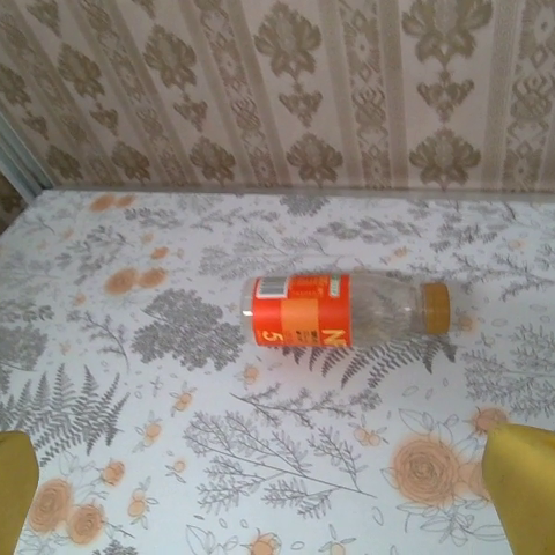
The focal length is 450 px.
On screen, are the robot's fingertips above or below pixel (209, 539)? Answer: Above.
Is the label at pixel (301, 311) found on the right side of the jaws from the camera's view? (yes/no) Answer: Yes.
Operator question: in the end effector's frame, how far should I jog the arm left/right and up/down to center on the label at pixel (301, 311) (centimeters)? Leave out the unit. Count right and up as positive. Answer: (3.6, -9.8)
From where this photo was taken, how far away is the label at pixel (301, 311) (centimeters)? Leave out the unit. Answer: 34.4
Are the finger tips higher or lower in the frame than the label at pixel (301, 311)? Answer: Lower.
